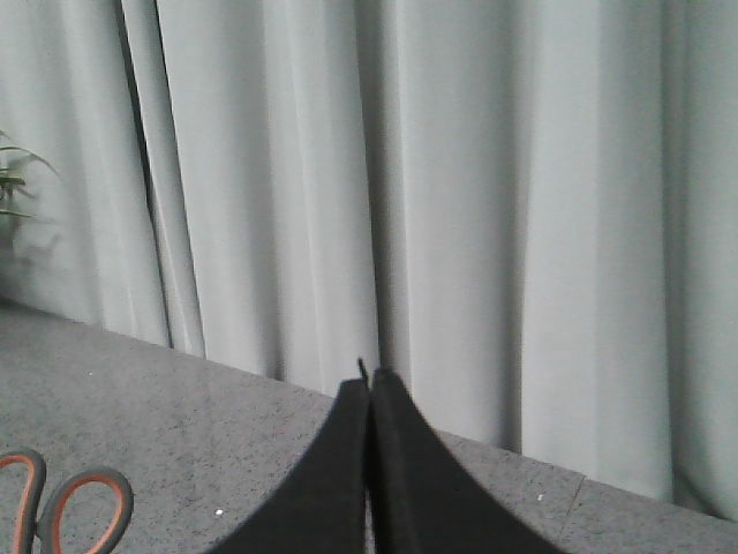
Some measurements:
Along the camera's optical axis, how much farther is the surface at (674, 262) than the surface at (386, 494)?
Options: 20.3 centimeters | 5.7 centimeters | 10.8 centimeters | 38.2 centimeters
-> 38.2 centimeters
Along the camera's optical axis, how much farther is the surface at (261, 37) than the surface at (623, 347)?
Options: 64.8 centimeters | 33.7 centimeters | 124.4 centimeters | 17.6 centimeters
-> 17.6 centimeters
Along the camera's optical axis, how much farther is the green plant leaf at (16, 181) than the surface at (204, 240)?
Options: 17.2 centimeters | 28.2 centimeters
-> 17.2 centimeters
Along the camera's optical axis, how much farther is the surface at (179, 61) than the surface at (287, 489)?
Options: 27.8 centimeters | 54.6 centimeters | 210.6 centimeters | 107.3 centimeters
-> 54.6 centimeters
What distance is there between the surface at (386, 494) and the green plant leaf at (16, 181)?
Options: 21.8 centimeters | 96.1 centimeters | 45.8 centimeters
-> 96.1 centimeters
